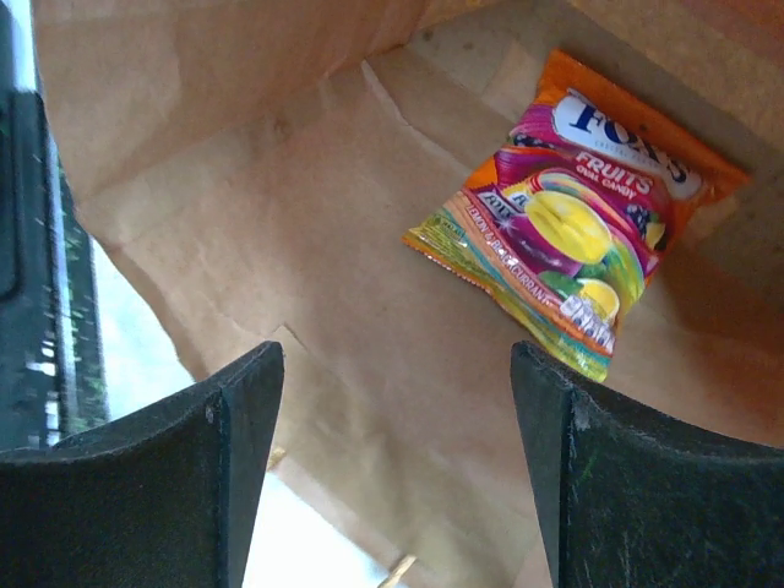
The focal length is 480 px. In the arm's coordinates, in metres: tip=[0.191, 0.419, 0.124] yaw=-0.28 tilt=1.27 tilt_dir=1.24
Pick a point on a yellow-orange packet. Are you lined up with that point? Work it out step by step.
Yellow-orange packet: pixel (565, 223)
Going straight down, the gripper lands at: (369, 401)
Offset right in the image ≈ 0.102 m
Offset up in the image ≈ 0.095 m
Image right, in the arm's axes = (cos(yaw), sin(yaw)) = (cos(-0.28), sin(-0.28)) = (0.961, -0.276)
Image up, in the arm's axes = (-sin(yaw), cos(yaw)) = (0.276, 0.961)
Move = offset right × image right + offset up × image up = 0.102 × (0.961, -0.276) + 0.095 × (0.276, 0.961) = (0.124, 0.063) m
Goal = tip + move = (0.191, 0.419) + (0.124, 0.063) = (0.315, 0.482) m
Length of the move = √(0.124² + 0.063²) = 0.139 m
Lined up (within 0.02 m)? 0.139 ≥ 0.02, so no
